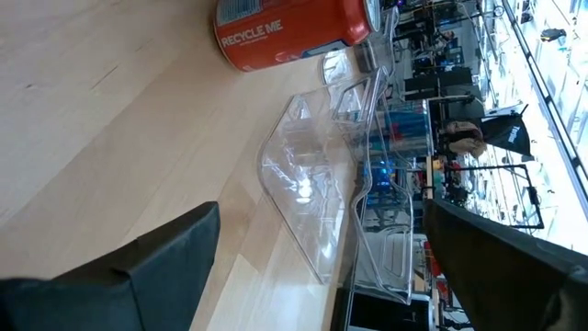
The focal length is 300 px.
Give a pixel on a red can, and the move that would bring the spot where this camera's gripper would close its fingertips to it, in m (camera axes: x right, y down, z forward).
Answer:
(294,28), offset (-0.006, -0.123, 0.118)

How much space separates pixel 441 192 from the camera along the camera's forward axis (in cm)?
332.1

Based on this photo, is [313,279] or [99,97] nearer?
[99,97]

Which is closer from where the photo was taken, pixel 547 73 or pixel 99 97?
pixel 99 97

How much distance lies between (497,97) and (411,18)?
5.350 feet

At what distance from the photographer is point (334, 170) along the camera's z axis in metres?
0.491

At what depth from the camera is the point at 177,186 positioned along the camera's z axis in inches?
8.25

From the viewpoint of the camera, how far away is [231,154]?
0.864ft

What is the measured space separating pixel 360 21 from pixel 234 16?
9.8 centimetres

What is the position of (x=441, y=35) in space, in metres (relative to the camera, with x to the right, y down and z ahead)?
(2.189, -1.881, 4.278)

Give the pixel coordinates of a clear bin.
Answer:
[322,185]

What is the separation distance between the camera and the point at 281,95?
0.352 m

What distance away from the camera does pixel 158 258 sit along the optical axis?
0.067 m

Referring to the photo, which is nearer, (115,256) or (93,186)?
(115,256)

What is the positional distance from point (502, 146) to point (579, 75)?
5.812 ft

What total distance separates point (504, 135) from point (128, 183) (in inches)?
134.86

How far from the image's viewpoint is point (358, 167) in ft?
1.991

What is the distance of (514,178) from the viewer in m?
3.423

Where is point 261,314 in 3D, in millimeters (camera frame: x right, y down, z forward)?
(-26, 141, 285)
